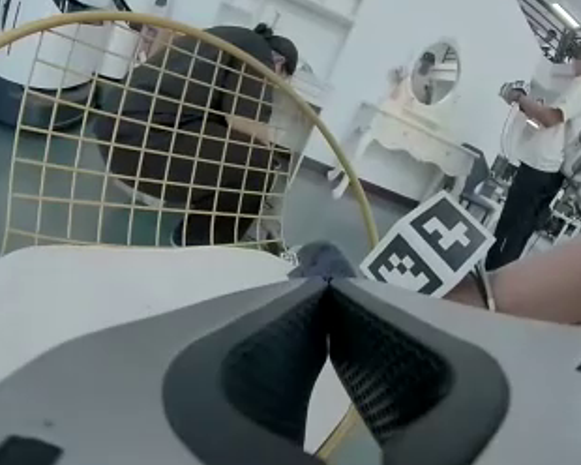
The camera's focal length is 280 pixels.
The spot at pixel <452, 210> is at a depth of 0.7 ft.
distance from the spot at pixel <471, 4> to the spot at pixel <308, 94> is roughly 5.8 ft
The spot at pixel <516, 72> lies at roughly 6.3 ft from the camera.
